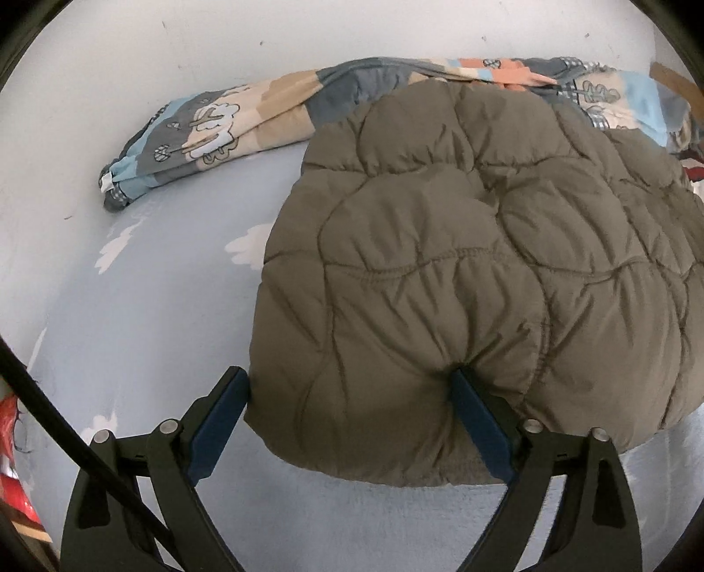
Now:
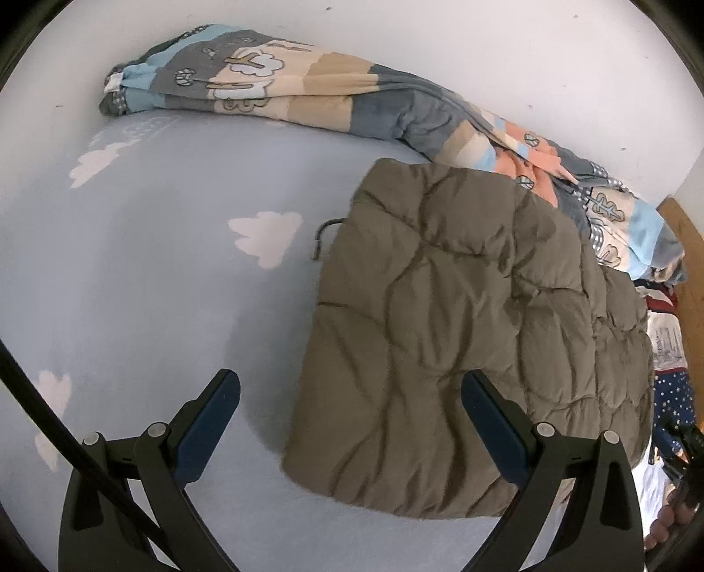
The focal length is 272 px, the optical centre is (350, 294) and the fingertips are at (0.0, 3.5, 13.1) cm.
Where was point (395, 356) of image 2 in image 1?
[331, 274]
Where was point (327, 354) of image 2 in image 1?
[263, 301]
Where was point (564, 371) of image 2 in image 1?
[584, 233]
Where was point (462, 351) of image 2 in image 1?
[421, 239]
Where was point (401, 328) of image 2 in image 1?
[334, 246]
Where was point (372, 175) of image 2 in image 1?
[309, 148]
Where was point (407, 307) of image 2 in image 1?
[340, 226]
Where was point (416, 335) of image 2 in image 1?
[353, 246]
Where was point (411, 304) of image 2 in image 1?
[344, 222]
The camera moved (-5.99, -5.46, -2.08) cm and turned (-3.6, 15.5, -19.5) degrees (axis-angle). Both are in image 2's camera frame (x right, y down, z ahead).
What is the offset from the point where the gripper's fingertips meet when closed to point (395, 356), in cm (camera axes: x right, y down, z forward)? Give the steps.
Same point in image 1: (331, 274)
Lens distortion: small
With the camera's turn undone = (331, 274) rotated by (3.6, -15.5, 19.5) degrees = (266, 237)
Shift in x = 266 - 395 = -129 px
Pixels from centre = 266 - 350 = -84 px
Depth = (focal length * move right - pixels from centre * move ahead) / shift = (272 * (-5.99) - (-84) * (-2.08)) / (-129) = (-1629.28 - 174.72) / (-129) = -1804 / (-129) = 14.0 cm
Right of the camera = (x - centre x) * depth / focal length = (395 - 350) * 14.0 / 272 = 2.3 cm
Down from the camera = (y - centre y) * depth / focal length = (356 - 294) * 14.0 / 272 = 3.2 cm
From the fingertips = (right, down, depth) - fingertips = (2.3, 3.2, 14.0) - (0.0, 3.5, 13.1) = (2.3, -0.3, 0.9) cm
Between the fingers? maybe
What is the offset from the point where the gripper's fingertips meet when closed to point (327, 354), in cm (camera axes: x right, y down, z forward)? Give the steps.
Same point in image 1: (263, 301)
Lens distortion: small
With the camera's turn undone = (263, 301) rotated by (3.6, -15.5, 19.5) degrees = (179, 237)
Shift in x = 179 - 327 = -148 px
Pixels from centre = 179 - 350 = -171 px
Depth = (focal length * move right - pixels from centre * move ahead) / shift = (272 * (-5.99) - (-171) * (-2.08)) / (-148) = (-1629.28 - 355.68) / (-148) = -1984.96 / (-148) = 13.4 cm
Right of the camera = (x - centre x) * depth / focal length = (327 - 350) * 13.4 / 272 = -1.1 cm
Down from the camera = (y - centre y) * depth / focal length = (354 - 294) * 13.4 / 272 = 3.0 cm
From the fingertips = (right, down, depth) - fingertips = (-1.1, 3.0, 13.4) - (0.0, 3.5, 13.1) = (-1.1, -0.5, 0.3) cm
Between the fingers? yes
